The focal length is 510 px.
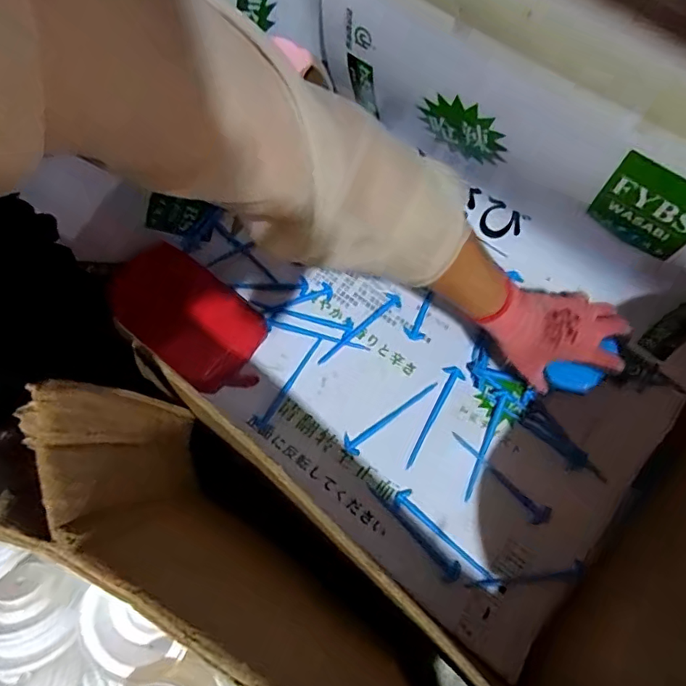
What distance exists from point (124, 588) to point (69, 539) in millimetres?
32

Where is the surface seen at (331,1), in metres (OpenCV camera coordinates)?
(-0.012, -0.351, 0.530)

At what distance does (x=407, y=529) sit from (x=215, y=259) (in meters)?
0.41

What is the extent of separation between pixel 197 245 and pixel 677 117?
0.54 metres

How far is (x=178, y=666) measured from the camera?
33.0cm

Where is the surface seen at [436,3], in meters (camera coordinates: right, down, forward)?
(0.085, -0.310, 0.470)

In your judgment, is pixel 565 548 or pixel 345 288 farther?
pixel 345 288

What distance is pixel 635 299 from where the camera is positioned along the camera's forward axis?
0.60 m

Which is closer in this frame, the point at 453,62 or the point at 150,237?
the point at 453,62

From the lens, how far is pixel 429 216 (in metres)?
0.40

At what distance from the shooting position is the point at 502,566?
22.43 inches

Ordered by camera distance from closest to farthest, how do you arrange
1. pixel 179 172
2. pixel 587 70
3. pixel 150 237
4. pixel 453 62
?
pixel 179 172
pixel 587 70
pixel 453 62
pixel 150 237

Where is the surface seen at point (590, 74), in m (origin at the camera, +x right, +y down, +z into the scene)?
(0.209, -0.227, 0.435)

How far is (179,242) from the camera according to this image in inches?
26.57

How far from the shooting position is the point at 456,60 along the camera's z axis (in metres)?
0.50

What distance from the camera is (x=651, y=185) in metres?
0.46

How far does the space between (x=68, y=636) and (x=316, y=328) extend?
404 millimetres

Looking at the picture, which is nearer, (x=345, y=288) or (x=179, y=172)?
(x=179, y=172)

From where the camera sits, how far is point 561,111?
472mm

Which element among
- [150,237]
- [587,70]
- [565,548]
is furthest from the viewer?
[150,237]

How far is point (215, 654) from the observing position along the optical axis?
20.9 cm

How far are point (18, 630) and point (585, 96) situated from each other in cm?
58.9

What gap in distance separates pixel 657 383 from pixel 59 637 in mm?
645
